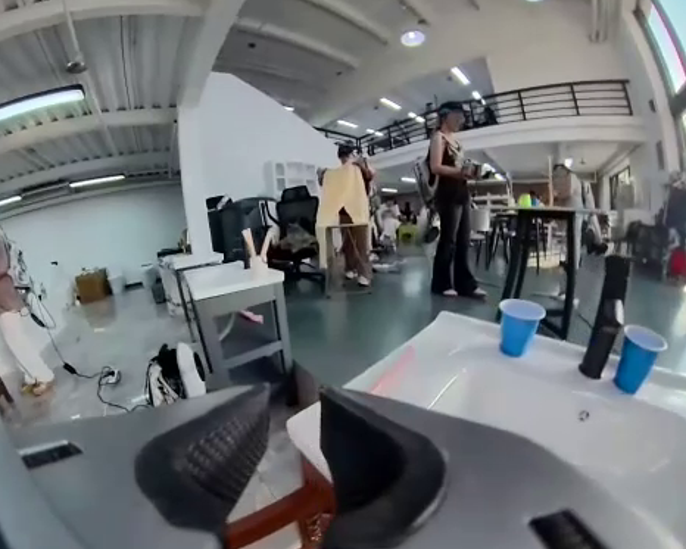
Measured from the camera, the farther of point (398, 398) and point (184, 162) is point (184, 162).
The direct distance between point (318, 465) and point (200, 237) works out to 9.1 ft.
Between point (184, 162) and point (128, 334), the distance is 7.2 ft.
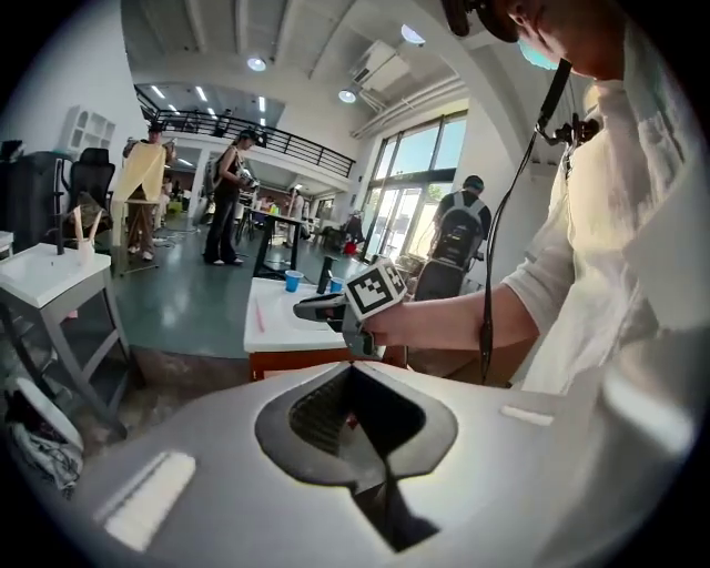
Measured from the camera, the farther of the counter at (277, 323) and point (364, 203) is point (364, 203).
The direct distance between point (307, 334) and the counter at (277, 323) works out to 0.3 ft.
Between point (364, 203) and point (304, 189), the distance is 8.0 ft.
